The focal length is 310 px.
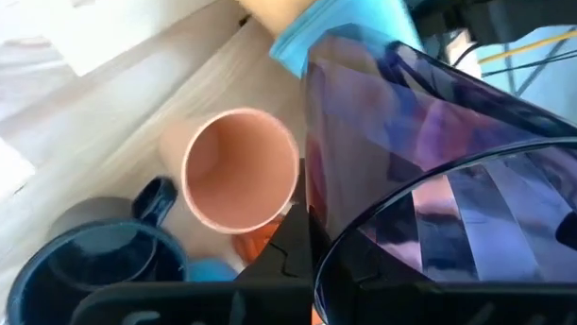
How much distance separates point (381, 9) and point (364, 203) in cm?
18.8

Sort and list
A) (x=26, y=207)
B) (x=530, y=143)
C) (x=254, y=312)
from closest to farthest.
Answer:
(x=254, y=312) → (x=530, y=143) → (x=26, y=207)

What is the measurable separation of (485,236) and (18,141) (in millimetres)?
347

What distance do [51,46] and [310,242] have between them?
308 millimetres

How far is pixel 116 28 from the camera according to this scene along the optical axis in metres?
0.290

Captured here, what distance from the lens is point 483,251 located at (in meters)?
0.116

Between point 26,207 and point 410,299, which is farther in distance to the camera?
point 26,207

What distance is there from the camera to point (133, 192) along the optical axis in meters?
0.287

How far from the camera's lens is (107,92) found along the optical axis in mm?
294

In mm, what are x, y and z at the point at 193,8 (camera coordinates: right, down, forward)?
(-100, -162, 323)

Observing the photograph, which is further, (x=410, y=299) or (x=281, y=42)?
(x=281, y=42)

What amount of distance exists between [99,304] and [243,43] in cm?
31.4

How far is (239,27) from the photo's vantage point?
0.312 meters

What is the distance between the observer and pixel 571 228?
3.96 inches

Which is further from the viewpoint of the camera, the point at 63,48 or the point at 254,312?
the point at 63,48

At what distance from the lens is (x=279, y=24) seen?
24.7 cm

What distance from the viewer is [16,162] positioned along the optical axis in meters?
0.266

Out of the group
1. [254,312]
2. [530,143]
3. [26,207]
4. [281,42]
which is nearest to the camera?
[254,312]

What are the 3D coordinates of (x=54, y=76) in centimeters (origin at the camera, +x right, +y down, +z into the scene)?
(-20.7, -7.6, 27.1)

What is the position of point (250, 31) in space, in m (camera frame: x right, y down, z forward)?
(-0.039, -0.135, 0.318)

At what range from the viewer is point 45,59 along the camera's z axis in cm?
26.5

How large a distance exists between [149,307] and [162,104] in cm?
28.0

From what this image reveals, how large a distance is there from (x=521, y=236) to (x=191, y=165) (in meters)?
0.269
